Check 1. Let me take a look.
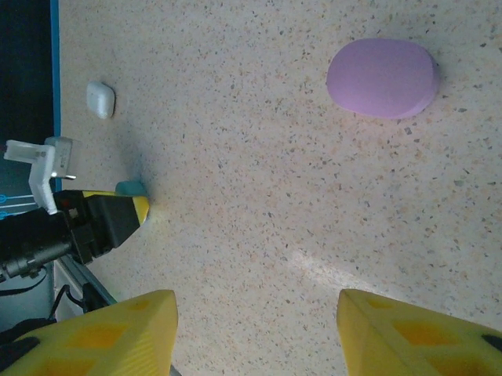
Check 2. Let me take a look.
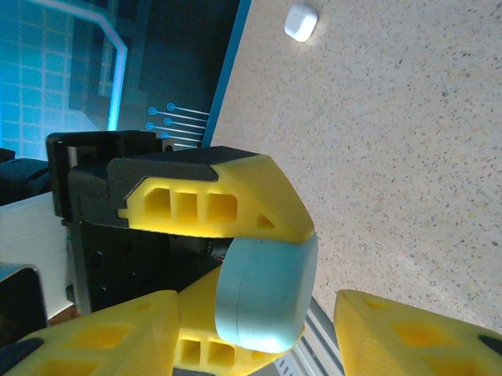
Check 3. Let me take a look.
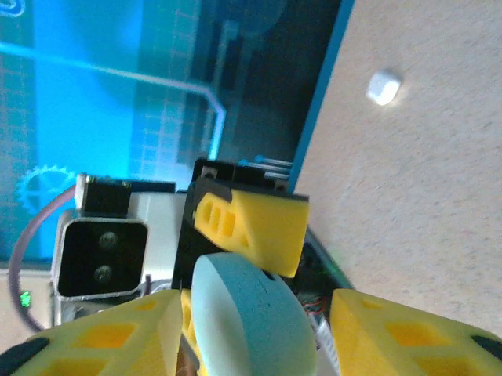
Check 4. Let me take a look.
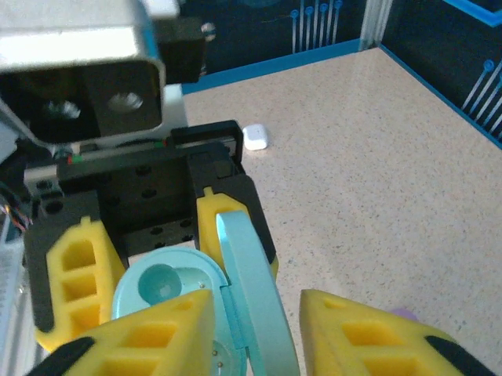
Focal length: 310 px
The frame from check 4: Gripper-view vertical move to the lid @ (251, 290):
up
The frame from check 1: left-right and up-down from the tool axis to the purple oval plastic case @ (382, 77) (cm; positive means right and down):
(7, -5)
